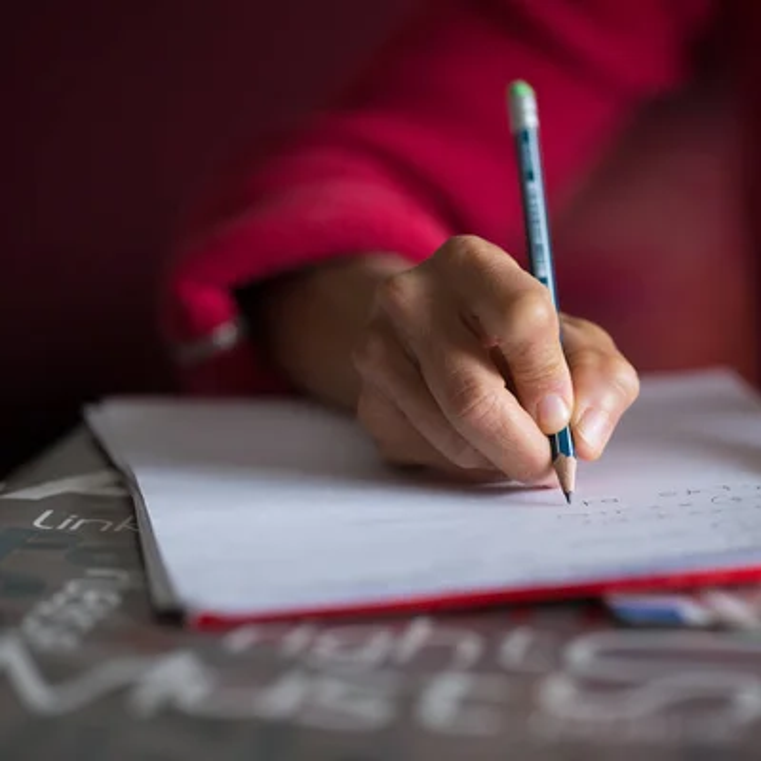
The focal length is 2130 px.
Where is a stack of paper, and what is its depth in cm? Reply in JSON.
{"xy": [491, 541], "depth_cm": 69.6}
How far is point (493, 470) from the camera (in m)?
0.779
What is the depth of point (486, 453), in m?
0.756
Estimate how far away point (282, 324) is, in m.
0.957
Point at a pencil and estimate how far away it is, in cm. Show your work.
Position in the image: (539, 240)
Edges: (520, 80), (569, 503)
Size in pixels = sqrt((569 - 520)^2 + (503 - 80)^2) = 426 px
Actual size ≈ 15.7 cm
Depth = focal length * actual size / size in pixels = 2130 * 15.7 / 426 = 78.5 cm
